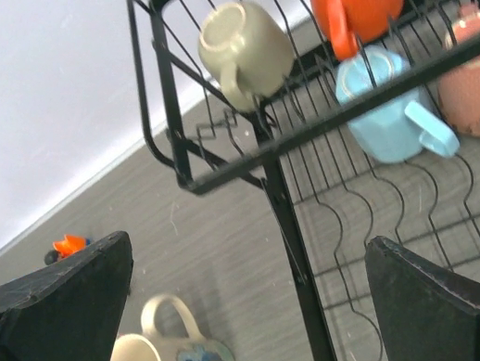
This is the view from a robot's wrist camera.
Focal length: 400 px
If this photo were printed on thin paper and viewed from the back against a light, which side would the light blue cup be on, left or right?
A) left
B) right
A
If a person has spotted the light blue cup, is looking rightward in the picture the right advice for finding the cream mug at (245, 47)?
A) yes
B) no
B
If the photo were read like a map with north at the top, which of the light blue cup or the cream mug would be further south?
A) the light blue cup
B) the cream mug
A
Treating the picture as a map oriented with north at the top, which is further south: the cream mug or the light blue cup?
A) the light blue cup
B) the cream mug
A
